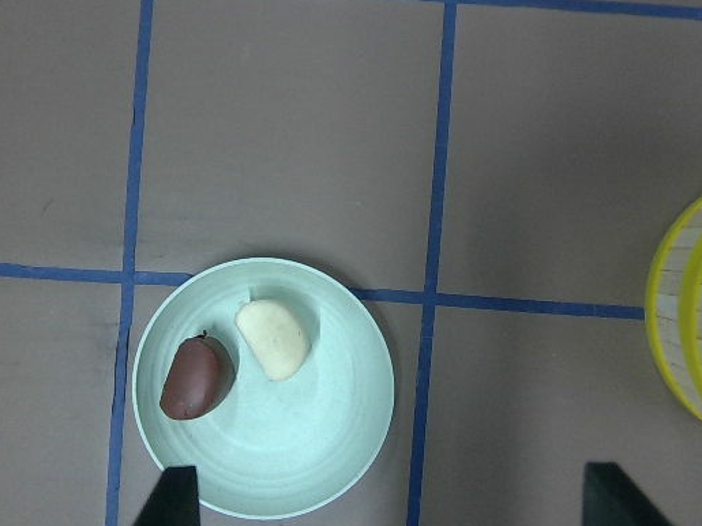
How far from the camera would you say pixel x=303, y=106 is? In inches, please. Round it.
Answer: 20 in.
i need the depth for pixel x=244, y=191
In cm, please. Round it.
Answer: 50 cm.
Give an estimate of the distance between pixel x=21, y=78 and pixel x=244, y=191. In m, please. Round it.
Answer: 0.20 m.
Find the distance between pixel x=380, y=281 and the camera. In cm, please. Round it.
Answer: 50 cm.
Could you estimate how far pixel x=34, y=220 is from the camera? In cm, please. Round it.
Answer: 50 cm.
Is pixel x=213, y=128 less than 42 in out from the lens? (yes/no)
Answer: Yes.
